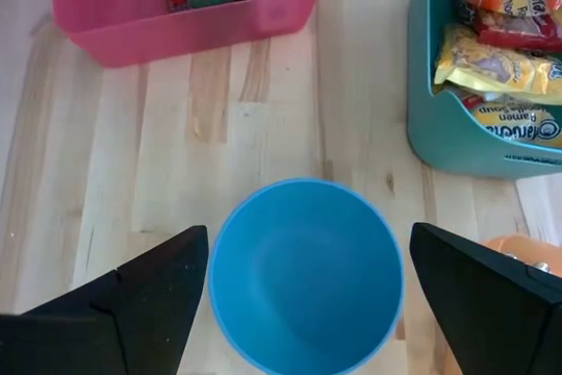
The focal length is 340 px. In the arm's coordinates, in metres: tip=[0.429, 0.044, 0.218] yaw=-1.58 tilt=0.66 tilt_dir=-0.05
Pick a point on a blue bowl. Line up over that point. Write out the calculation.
Blue bowl: pixel (306, 276)
Where the gripper would land: (288, 273)
Gap right in the image ~ 0.017 m
Gap up in the image ~ -0.003 m
Image right, in the arm's axes = (cos(yaw), sin(yaw)) = (cos(-1.58), sin(-1.58)) = (-0.009, -1.000)
Image up, in the arm's axes = (-sin(yaw), cos(yaw)) = (1.000, -0.009)
Move = gap right * image right + gap up * image up = 0.017 * (-0.009, -1.000) + (-0.003) * (1.000, -0.009) = (-0.003, -0.017) m
New position = tip + move = (0.429, 0.044) + (-0.003, -0.017) = (0.426, 0.027) m
Length of the move = sqrt((-0.003)**2 + (-0.017)**2) = 0.017 m
Lined up before the move (within 0.02 m)? 0.017 < 0.02, so yes
